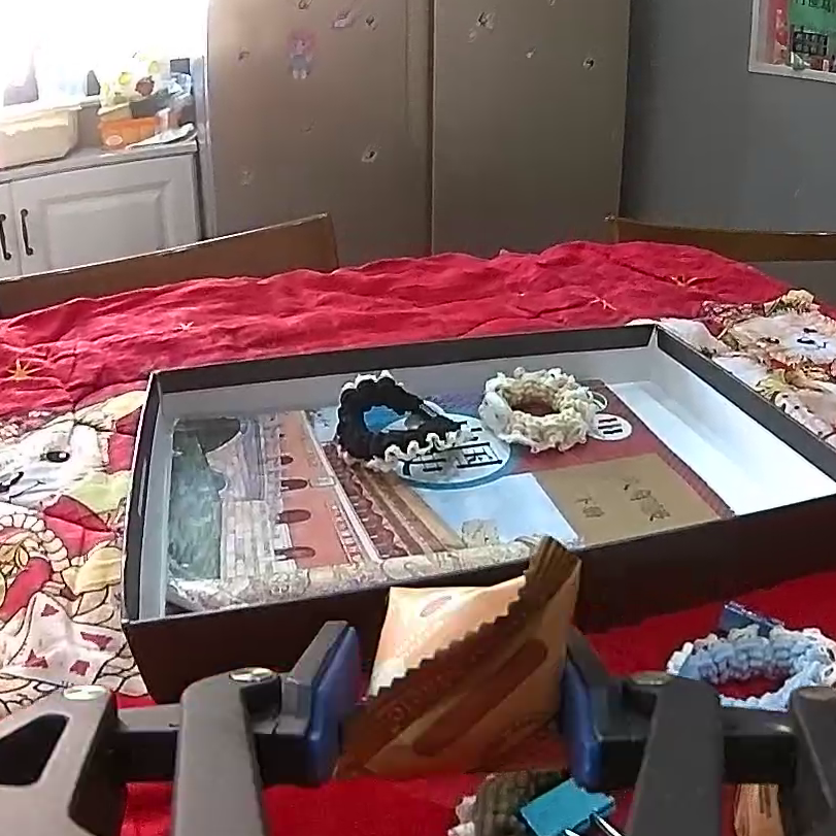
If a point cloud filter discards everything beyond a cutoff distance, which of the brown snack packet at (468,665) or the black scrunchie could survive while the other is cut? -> The brown snack packet.
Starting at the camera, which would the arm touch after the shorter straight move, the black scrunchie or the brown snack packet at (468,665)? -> The brown snack packet.
